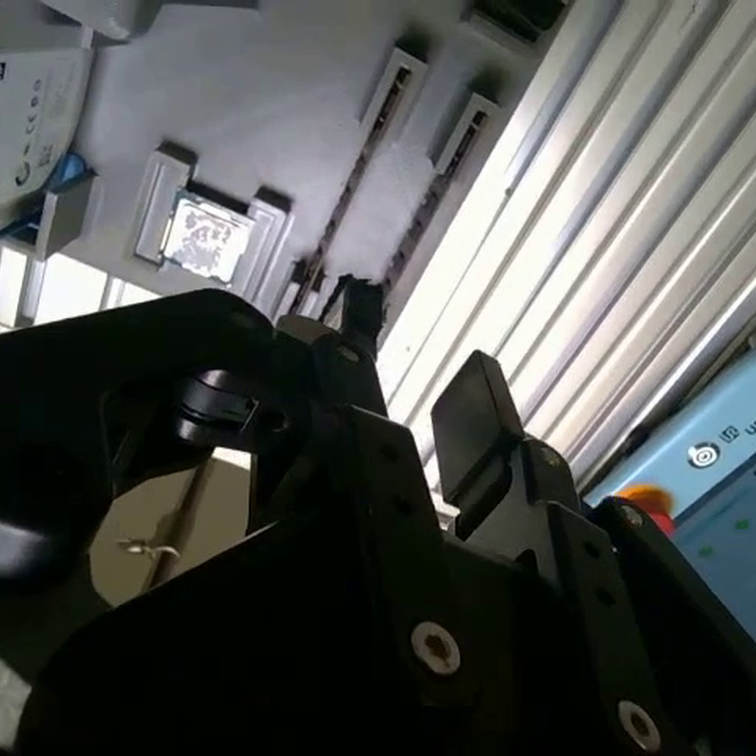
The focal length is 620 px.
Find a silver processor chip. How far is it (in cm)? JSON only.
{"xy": [205, 235], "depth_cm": 29.2}
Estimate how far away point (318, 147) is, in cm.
28.3
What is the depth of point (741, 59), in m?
0.27
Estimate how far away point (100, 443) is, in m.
0.07
